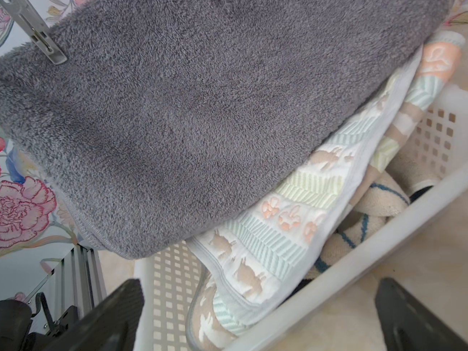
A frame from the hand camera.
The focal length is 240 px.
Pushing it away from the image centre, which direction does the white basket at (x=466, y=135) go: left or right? right
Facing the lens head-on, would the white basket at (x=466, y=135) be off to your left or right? left
